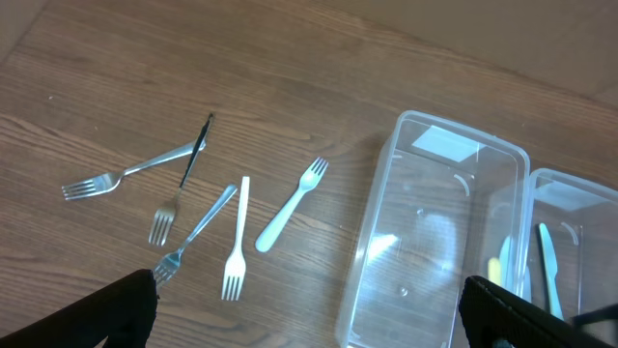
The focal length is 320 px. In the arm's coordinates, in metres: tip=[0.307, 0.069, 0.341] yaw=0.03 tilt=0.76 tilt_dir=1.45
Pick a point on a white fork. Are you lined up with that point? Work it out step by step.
White fork: at (235, 265)
Going straight down, the gripper lands at: (273, 274)
Offset right in the picture ~ -0.052 m
Offset up in the picture ~ 0.012 m
Picture right, in the arm's axes = (cos(yaw), sin(yaw)) = (cos(0.03), sin(0.03)) = (1.000, 0.030)
Picture up, in the arm's axes = (-sin(yaw), cos(yaw)) = (-0.030, 1.000)
Move = offset right * picture right + offset up * picture up = -0.052 * (1.000, 0.030) + 0.012 * (-0.030, 1.000) = (-0.052, 0.010) m
New position = tip + move = (0.307, 0.069) + (-0.052, 0.010) = (0.255, 0.079) m
Distance to move = sqrt((-0.052)**2 + 0.010**2) = 0.053 m
Lined up (within 0.02 m)? 0.053 >= 0.02, so no
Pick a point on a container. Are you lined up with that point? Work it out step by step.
Container: at (445, 212)
Going straight down, the gripper lands at: (273, 274)
Offset right in the picture ~ 0.260 m
Offset up in the picture ~ 0.092 m
Picture right, in the arm's axes = (cos(yaw), sin(yaw)) = (cos(0.03), sin(0.03)) = (1.000, 0.030)
Picture up, in the arm's axes = (-sin(yaw), cos(yaw)) = (-0.030, 1.000)
Move = offset right * picture right + offset up * picture up = 0.260 * (1.000, 0.030) + 0.092 * (-0.030, 1.000) = (0.257, 0.100) m
New position = tip + move = (0.307, 0.069) + (0.257, 0.100) = (0.564, 0.169) m
Distance to move = sqrt(0.257**2 + 0.100**2) = 0.276 m
Lined up (within 0.02 m)? 0.276 >= 0.02, so no
